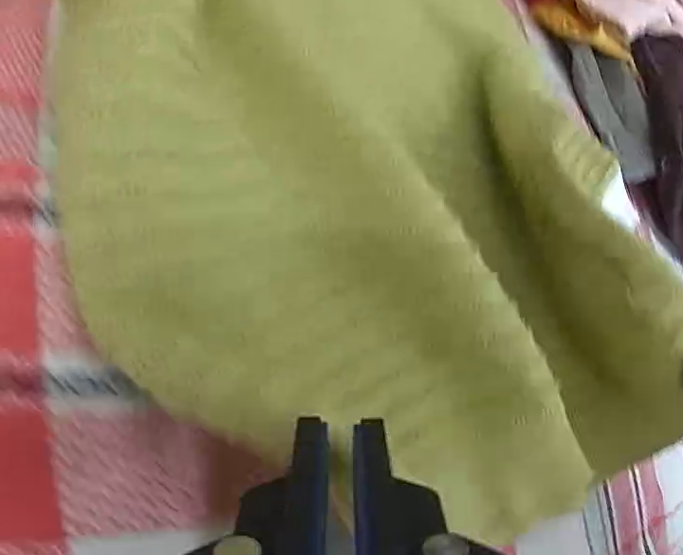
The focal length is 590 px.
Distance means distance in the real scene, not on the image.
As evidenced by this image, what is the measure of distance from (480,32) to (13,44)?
287 mm

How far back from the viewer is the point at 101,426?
145mm

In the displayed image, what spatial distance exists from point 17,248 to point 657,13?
0.569 meters

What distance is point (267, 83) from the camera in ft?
0.661

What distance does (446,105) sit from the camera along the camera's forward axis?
30.0 centimetres

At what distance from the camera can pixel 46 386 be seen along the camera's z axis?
139mm

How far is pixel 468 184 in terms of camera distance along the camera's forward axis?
289 millimetres

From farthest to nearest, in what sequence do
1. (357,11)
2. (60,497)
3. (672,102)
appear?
(672,102) > (357,11) > (60,497)

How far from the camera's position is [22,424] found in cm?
13.1

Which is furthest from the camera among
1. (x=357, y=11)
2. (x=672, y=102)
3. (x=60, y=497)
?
(x=672, y=102)

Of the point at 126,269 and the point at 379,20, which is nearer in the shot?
the point at 126,269

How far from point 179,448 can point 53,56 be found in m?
0.134

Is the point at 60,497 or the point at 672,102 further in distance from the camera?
the point at 672,102

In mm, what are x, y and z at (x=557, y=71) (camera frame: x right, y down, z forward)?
(199, -192, 493)

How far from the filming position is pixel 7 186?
14.9 centimetres

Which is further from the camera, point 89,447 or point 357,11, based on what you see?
point 357,11

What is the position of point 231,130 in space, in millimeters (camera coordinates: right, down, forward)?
(-37, -49, 190)

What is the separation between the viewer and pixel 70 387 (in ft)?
0.471

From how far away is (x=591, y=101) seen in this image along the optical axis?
49.1 centimetres

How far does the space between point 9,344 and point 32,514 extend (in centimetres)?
4.5

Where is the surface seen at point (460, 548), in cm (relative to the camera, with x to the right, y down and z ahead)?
(1.7, 3.9, 7.7)

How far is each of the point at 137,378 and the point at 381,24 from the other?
8.85 inches

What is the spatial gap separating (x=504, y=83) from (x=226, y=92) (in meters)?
0.190
